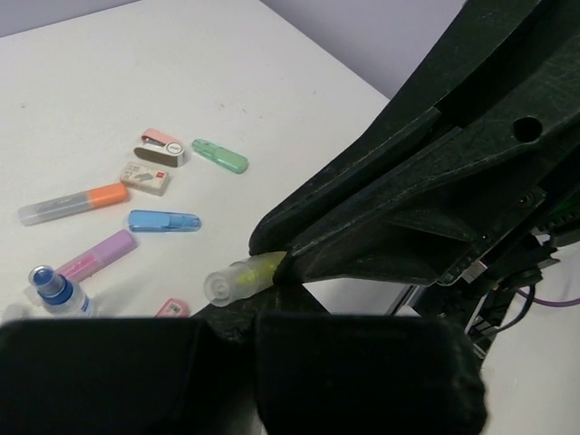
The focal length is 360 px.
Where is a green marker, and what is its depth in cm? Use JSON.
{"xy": [228, 159], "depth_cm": 51.4}
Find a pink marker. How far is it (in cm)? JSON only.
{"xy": [105, 253], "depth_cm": 40.0}
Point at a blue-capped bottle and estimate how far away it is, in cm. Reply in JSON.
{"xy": [63, 296], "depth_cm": 29.3}
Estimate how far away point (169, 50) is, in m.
0.62
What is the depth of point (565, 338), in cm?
51.8
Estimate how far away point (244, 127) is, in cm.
57.0
